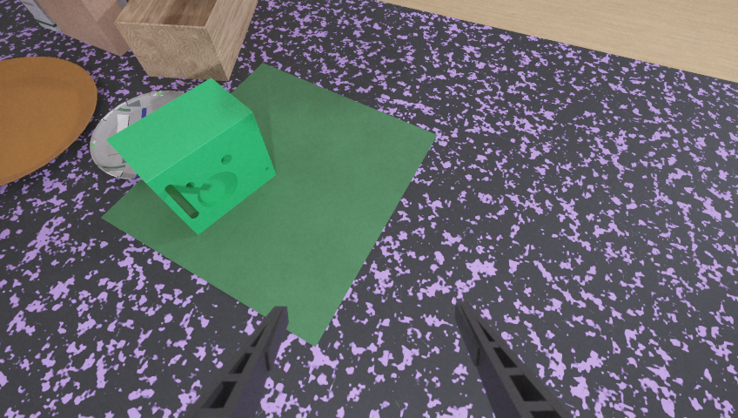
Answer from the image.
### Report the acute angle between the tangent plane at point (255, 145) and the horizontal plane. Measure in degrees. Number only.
90

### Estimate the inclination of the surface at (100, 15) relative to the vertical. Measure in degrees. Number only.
0

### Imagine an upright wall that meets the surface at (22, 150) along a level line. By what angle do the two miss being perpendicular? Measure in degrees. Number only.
0

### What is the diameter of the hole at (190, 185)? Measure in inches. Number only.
0.4

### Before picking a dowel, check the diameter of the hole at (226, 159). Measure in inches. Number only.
0.5

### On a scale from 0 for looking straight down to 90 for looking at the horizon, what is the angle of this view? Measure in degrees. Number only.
29

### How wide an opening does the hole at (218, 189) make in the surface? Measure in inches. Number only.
1.9

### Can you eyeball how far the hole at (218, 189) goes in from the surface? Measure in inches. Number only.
0.3

